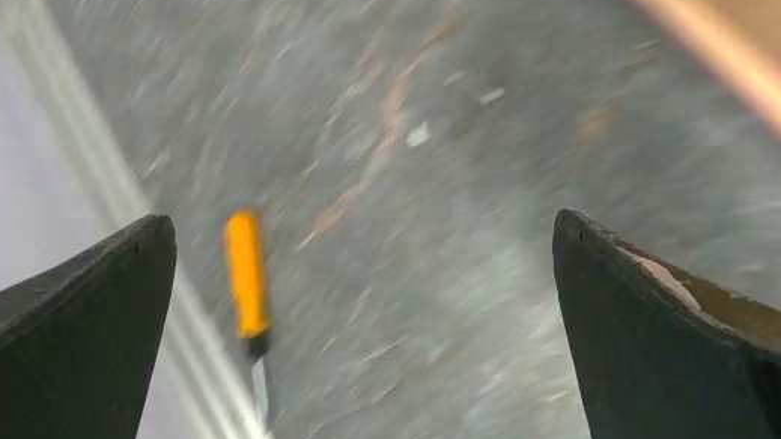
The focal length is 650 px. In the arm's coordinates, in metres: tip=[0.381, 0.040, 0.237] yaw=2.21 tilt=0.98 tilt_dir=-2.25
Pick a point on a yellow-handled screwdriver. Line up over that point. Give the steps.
Yellow-handled screwdriver: at (241, 227)
Where the gripper would land: (512, 198)
Offset right in the picture ~ -0.165 m
Offset up in the picture ~ -0.019 m
Picture right, in the arm's axes = (cos(yaw), sin(yaw)) = (cos(2.21), sin(2.21)) = (-0.597, 0.803)
Picture up, in the arm's axes = (-sin(yaw), cos(yaw)) = (-0.803, -0.597)
Move = offset right * picture right + offset up * picture up = -0.165 * (-0.597, 0.803) + (-0.019) * (-0.803, -0.597) = (0.114, -0.121) m
Target = tip + move = (0.381, 0.040) + (0.114, -0.121) = (0.495, -0.081) m
Length of the move = sqrt(0.114**2 + (-0.121)**2) = 0.166 m
Lined up before the move (within 0.02 m)? 0.166 >= 0.02, so no
